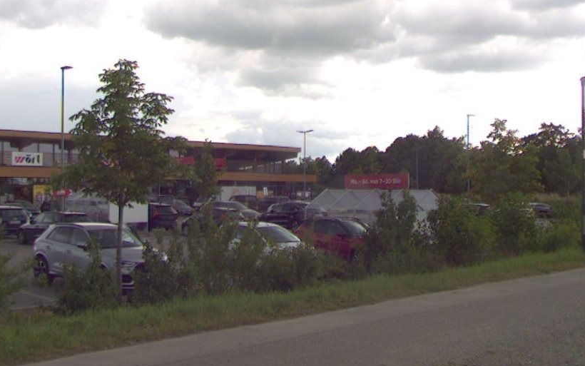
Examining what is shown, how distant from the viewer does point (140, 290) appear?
12605 mm

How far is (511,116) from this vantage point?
79.3 feet

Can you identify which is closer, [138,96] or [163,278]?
[163,278]

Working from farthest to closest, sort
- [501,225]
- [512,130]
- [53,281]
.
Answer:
[512,130]
[501,225]
[53,281]

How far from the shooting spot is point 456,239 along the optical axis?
18395 mm

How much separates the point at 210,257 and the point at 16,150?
57128mm

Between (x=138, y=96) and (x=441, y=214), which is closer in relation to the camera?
(x=138, y=96)

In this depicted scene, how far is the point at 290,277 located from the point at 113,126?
14.2 feet

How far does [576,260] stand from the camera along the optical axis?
48.8 feet

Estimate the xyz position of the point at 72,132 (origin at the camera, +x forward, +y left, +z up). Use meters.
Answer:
(12.95, 4.11, 0.91)

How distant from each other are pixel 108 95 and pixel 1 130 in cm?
6251

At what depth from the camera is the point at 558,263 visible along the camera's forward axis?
14.3 m

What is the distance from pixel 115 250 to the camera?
16.5 meters

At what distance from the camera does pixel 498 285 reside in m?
11.7

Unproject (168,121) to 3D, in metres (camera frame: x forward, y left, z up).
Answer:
(13.64, 2.43, 1.15)

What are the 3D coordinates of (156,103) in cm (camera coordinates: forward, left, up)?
(1350, 264, 147)

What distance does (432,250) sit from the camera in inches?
768

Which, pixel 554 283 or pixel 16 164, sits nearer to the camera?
pixel 554 283

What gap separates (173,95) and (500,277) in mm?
6766

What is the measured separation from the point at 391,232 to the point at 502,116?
8477mm

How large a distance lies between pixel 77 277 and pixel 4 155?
6681 cm

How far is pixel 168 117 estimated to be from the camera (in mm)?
13781

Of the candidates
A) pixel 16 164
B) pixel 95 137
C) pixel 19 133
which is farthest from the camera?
pixel 19 133
